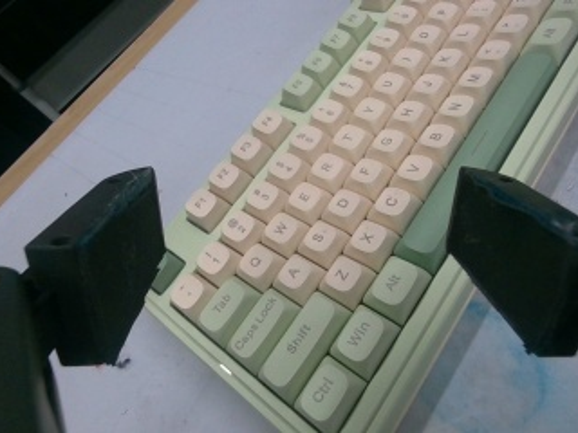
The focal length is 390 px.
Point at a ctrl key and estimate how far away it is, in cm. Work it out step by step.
Location: (335, 386)
Edge pixels: (308, 382), (350, 410)
Size in the image = √((350 − 308)² + (410 − 382)²) = 50 px
Real size ≈ 1.7 cm
Distance = focal length × real size ÷ size in the image = 390 × 1.7 ÷ 50 = 13.3 cm
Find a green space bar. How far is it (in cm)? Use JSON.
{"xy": [419, 248], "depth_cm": 15.0}
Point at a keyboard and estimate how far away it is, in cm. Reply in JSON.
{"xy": [309, 293], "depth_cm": 16.2}
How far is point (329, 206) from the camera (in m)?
0.175
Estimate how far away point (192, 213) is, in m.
0.197
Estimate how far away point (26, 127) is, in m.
1.447
